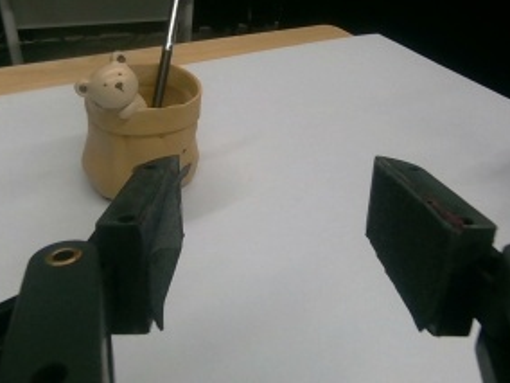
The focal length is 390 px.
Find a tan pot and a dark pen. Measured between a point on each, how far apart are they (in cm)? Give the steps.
Tan pot: pixel (144, 132), depth: about 24.8 cm
Dark pen: pixel (167, 44), depth: about 28.9 cm
Gap in the image plane: about 6.9 cm
Depth gap = 28.9 - 24.8 = 4.1 cm
Total distance = sqrt(gap in the image plane^2 + depth gap^2) = sqrt(6.9^2 + 4.1^2) = 8.0 cm
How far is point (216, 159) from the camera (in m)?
0.339
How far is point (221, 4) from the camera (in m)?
2.340
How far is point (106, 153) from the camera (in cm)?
25.7
